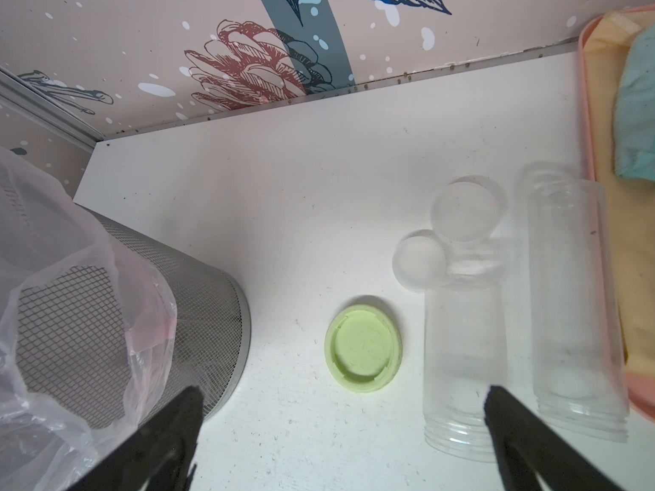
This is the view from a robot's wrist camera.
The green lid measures eighty millimetres across.
